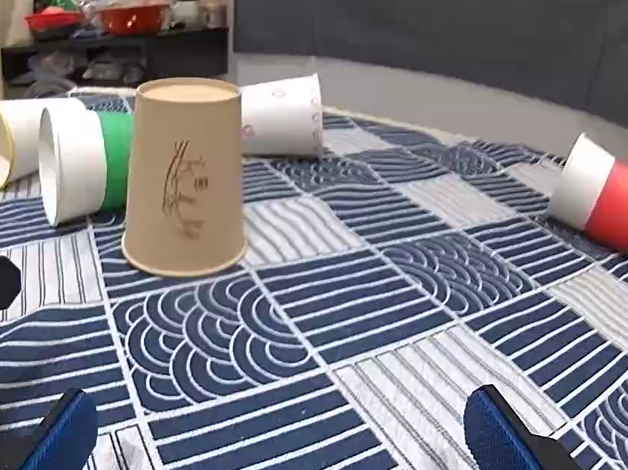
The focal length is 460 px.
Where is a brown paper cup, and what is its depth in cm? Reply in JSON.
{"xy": [187, 144], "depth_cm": 19.1}
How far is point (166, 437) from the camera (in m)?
0.143
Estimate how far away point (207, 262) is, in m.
0.223
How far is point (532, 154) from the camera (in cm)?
42.3
